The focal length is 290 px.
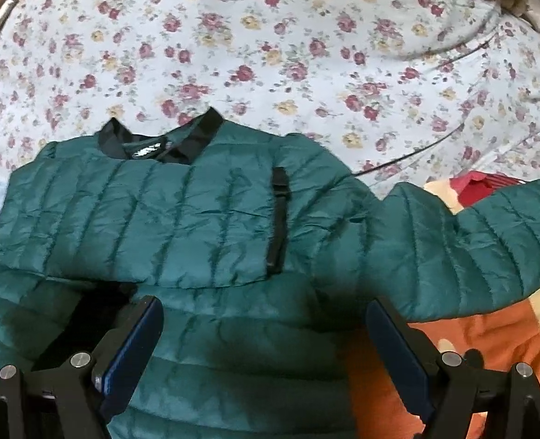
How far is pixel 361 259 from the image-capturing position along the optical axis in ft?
0.716

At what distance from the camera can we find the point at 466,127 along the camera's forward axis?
347 mm

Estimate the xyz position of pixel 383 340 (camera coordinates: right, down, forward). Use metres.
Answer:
(0.042, 0.044, 0.093)

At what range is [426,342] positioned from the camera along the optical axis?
7.7 cm

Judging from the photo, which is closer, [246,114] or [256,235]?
[256,235]

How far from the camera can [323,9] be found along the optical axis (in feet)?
1.081

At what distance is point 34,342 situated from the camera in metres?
0.182

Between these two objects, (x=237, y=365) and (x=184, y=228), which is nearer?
(x=237, y=365)

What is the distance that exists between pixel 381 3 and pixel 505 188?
31.8 cm

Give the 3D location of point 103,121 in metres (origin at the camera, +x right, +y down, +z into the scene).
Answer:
(-0.258, -0.154, 0.374)

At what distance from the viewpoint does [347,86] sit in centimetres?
37.0

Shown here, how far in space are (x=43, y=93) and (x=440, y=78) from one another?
69.5 centimetres

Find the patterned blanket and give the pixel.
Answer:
(537, 334)

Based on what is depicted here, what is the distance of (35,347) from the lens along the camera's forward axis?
178 mm

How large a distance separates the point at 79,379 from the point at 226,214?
0.225m

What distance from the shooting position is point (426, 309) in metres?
0.192

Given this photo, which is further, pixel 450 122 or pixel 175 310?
pixel 450 122

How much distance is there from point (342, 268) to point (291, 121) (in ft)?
0.742
